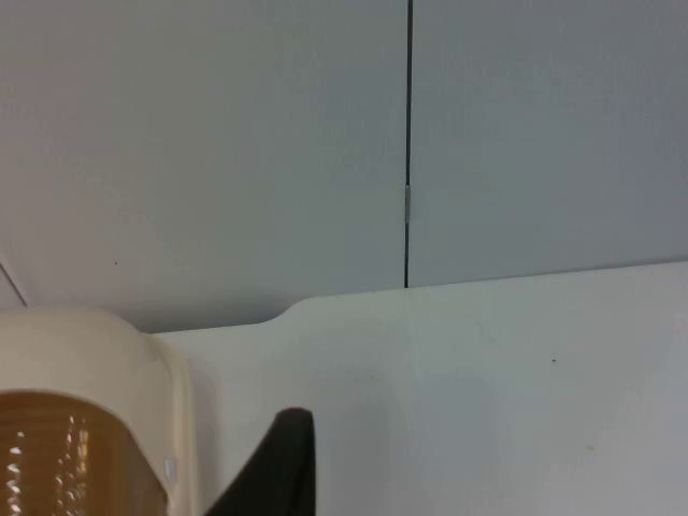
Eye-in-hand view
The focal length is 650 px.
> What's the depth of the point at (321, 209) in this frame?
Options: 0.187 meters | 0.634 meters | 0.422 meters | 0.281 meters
0.422 meters
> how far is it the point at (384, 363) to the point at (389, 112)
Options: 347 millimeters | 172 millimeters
172 millimeters
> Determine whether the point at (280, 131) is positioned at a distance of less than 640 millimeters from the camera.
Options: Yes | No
Yes
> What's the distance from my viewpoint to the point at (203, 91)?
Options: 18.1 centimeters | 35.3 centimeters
35.3 centimeters
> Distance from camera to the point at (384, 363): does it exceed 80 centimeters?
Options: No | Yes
No
